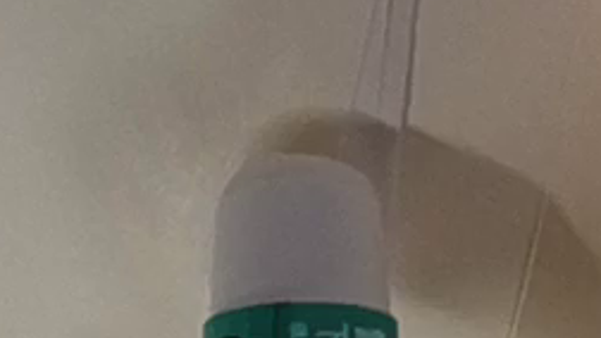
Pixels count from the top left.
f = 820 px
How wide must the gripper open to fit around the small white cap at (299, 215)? roughly 20 mm
